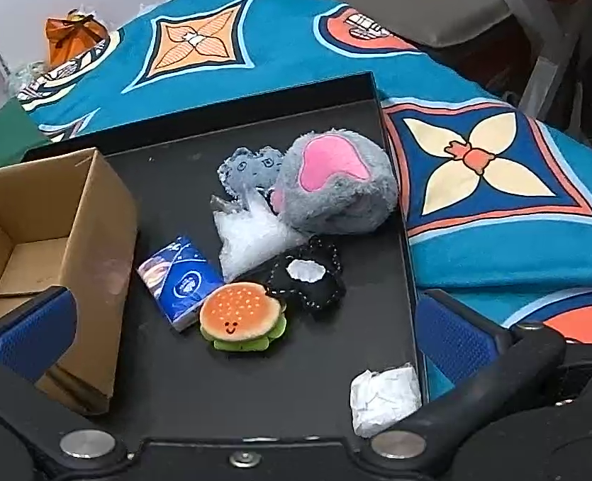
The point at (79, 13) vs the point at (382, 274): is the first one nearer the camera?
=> Nope
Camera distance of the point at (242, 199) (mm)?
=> 427 millimetres
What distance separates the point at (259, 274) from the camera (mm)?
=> 405 millimetres
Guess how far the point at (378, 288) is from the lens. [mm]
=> 379 millimetres
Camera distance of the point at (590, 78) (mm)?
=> 706 millimetres
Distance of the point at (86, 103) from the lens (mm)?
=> 647 millimetres
